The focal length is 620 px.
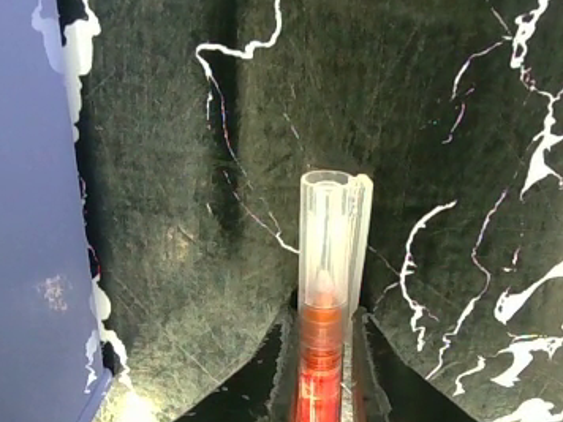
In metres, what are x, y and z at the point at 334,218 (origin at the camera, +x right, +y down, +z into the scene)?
(0.012, 0.002, 0.137)

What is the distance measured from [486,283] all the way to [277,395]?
0.224 feet

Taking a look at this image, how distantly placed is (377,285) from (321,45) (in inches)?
2.20

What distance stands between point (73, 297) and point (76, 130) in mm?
38

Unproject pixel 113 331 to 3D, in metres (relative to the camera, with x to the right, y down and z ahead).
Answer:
(-0.043, 0.031, 0.161)

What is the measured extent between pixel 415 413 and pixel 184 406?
0.100 metres

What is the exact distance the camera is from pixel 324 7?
12.1 centimetres

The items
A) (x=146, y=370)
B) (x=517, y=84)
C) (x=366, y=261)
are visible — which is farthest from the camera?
(x=146, y=370)

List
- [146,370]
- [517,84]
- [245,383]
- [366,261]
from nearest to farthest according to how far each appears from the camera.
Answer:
[245,383]
[517,84]
[366,261]
[146,370]

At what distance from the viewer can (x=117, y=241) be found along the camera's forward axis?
0.492 feet

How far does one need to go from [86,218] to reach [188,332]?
0.123 ft

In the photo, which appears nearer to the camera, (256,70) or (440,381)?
(256,70)

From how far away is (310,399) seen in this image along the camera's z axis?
143 mm

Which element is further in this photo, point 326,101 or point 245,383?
point 326,101

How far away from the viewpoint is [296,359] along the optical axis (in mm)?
112

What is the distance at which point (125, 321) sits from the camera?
0.159 meters

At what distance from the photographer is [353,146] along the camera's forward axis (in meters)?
0.132

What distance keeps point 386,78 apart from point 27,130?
0.228ft

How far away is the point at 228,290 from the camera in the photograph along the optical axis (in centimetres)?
15.1

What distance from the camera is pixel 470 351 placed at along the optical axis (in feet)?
0.485

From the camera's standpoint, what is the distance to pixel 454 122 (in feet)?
0.414

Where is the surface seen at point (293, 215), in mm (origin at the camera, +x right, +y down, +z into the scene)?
(3, 1, 140)

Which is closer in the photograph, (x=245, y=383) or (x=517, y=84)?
(x=245, y=383)
